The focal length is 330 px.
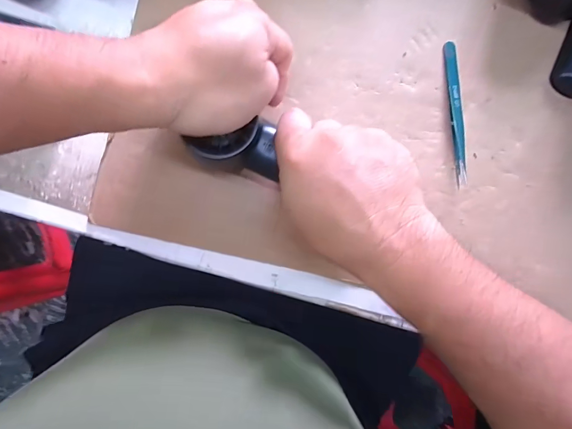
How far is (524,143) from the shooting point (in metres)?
0.30

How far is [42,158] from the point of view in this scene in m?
0.27

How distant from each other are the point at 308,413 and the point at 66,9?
37.2 centimetres

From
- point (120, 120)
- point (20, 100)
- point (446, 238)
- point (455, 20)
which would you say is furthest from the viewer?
point (455, 20)

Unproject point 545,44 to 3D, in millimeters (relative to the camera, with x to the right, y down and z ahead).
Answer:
(241, -157, 302)

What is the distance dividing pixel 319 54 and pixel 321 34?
18mm

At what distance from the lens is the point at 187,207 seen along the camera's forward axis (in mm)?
294

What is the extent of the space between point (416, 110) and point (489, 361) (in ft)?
0.70

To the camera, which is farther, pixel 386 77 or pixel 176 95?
pixel 386 77

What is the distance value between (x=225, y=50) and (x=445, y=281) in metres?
0.18

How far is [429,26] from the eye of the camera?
0.30 metres

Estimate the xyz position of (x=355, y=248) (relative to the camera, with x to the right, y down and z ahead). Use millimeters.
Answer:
(45, 22, 209)

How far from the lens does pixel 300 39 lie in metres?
0.29

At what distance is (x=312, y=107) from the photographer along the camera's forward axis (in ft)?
0.96

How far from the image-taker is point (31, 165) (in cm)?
27.2

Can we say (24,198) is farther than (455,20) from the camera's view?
No

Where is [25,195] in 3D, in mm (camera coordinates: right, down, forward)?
(-217, -16, 271)

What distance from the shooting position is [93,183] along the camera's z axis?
0.28 metres

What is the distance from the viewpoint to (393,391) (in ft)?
2.88

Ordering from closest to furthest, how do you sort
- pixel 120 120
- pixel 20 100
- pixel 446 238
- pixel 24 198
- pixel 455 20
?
pixel 20 100 → pixel 120 120 → pixel 446 238 → pixel 24 198 → pixel 455 20

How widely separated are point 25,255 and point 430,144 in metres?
1.12

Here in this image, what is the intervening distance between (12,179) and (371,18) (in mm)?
339

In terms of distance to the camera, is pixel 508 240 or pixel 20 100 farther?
pixel 508 240
